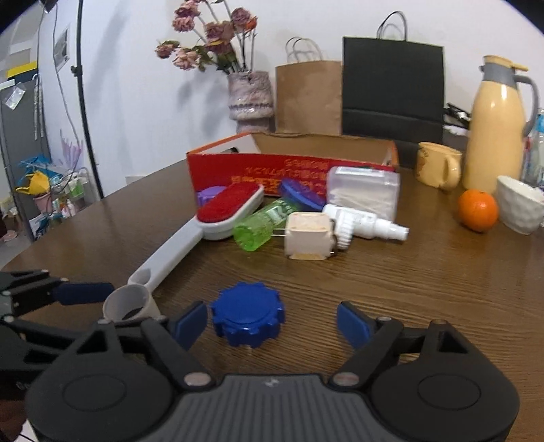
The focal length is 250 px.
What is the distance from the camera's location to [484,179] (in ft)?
1.165

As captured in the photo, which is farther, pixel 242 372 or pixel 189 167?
pixel 189 167

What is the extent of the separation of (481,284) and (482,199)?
137 mm

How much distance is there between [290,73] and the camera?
1.950 ft

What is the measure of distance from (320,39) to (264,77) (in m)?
0.204

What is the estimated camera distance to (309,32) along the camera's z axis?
53.0cm

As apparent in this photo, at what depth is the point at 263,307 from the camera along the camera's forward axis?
0.172 m

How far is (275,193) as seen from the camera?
365 millimetres

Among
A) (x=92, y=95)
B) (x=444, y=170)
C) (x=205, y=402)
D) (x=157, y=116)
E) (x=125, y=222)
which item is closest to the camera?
(x=205, y=402)

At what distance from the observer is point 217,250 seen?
0.878 feet

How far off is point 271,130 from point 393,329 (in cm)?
73.3

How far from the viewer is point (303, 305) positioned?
19.5cm

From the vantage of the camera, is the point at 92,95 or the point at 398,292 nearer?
the point at 398,292

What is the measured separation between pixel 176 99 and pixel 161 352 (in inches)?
41.86

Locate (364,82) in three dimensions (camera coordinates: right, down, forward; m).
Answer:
(0.216, -0.384, 0.478)

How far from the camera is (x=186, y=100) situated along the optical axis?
834mm

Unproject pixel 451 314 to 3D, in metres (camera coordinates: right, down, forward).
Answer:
(0.149, 0.058, 0.168)

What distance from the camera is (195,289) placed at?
21.6 cm

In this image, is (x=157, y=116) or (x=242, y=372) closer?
(x=242, y=372)

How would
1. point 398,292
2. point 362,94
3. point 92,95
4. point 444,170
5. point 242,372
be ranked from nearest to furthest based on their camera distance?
1. point 242,372
2. point 398,292
3. point 444,170
4. point 362,94
5. point 92,95

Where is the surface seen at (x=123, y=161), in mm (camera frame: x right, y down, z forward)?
(-839, -469, 1187)

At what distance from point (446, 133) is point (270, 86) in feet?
1.711

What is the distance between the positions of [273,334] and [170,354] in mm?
110
